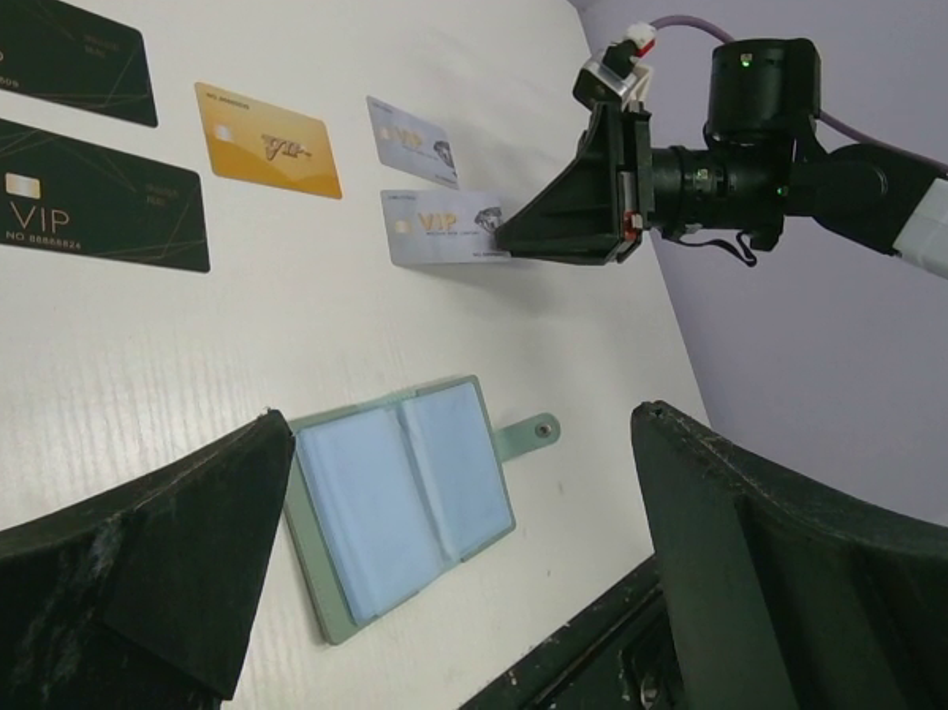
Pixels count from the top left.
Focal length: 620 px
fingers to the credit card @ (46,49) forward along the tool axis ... 18.2 cm
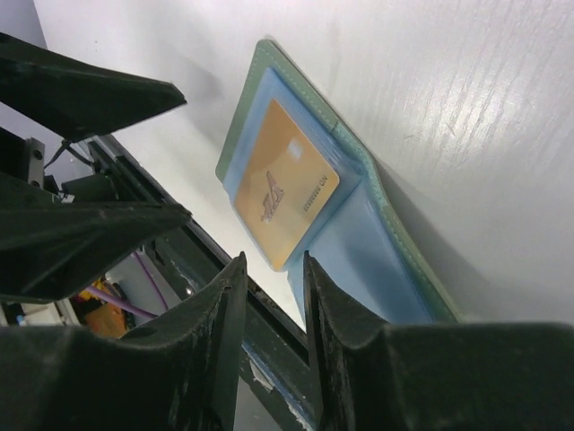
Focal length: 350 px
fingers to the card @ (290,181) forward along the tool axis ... 4.5 cm
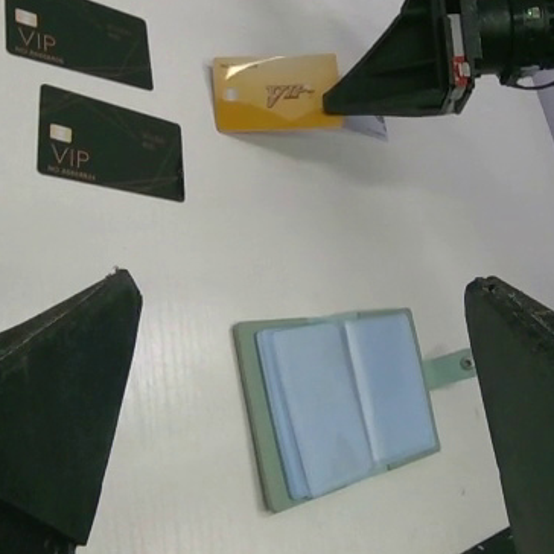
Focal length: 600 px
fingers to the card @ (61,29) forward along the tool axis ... 21.4 cm
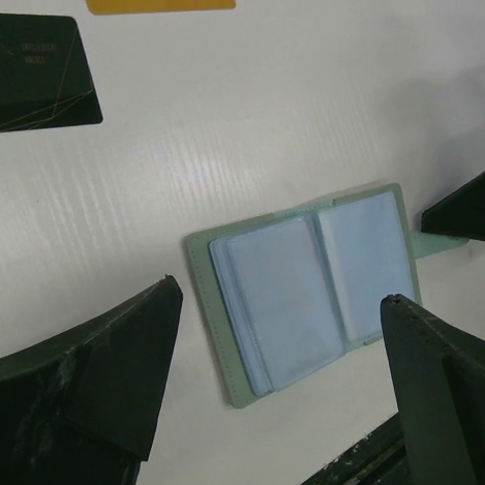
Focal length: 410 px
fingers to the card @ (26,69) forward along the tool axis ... 10.8 cm
